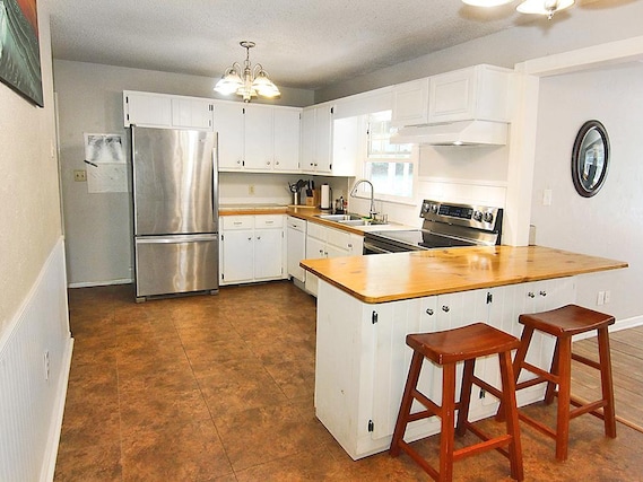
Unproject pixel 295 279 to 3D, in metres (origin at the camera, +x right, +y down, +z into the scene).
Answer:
(-0.29, 0.43, 5.20)

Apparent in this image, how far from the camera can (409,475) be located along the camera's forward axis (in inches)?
80.1

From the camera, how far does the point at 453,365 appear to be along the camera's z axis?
184 centimetres

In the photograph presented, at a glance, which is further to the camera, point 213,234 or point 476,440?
point 213,234

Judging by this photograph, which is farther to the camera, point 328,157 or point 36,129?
point 328,157

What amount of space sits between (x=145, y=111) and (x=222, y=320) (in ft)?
7.56

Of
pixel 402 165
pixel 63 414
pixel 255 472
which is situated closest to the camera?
pixel 255 472

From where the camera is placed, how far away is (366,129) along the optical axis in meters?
4.82

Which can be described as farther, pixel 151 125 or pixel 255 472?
pixel 151 125

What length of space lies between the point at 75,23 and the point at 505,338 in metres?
3.61

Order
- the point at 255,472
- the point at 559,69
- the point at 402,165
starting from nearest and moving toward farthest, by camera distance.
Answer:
the point at 255,472, the point at 559,69, the point at 402,165

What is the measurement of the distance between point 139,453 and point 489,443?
1586mm

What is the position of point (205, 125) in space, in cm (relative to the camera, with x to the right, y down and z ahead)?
(-126, -125, 496)

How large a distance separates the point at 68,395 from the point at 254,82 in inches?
93.4

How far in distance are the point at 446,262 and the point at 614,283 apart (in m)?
2.07

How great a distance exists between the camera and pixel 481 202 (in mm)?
3396

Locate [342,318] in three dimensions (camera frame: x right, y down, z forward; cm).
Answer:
(10, 36, 215)

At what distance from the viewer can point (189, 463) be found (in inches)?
82.4

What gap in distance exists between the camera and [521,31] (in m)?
3.12

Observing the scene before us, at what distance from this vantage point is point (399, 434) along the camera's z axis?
211 cm

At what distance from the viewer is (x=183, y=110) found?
484 cm

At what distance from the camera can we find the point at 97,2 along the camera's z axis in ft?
9.71

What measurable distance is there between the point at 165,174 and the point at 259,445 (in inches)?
116
